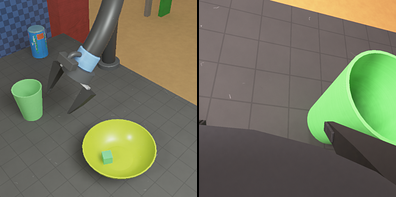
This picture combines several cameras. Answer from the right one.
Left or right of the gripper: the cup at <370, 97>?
Relative to my fingers, the cup at <370, 97> is on my right.
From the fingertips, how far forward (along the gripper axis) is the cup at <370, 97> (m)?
Looking down the gripper's axis, the fingertips are behind the cup at <370, 97> by 0.084 metres.
